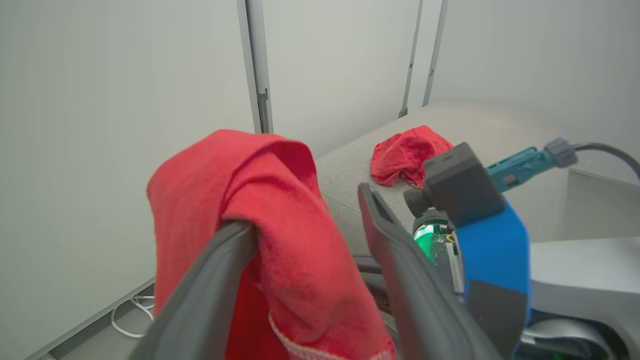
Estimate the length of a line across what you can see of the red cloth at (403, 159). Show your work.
Real size ≈ 15.0 cm
Edges: (385, 184), (428, 127)
Apparent size = sqrt((428 - 385)^2 + (184 - 127)^2) = 71 px
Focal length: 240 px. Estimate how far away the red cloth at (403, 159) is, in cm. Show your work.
Distance from the camera = focal length * real size / apparent size = 240 * 15.0 / 71 = 50.7 cm
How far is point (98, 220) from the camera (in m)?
0.520
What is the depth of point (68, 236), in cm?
48.5
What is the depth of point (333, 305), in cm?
8.7
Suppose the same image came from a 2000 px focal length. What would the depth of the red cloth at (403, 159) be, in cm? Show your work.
Distance from the camera = focal length * real size / apparent size = 2000 * 15.0 / 71 = 422.5 cm
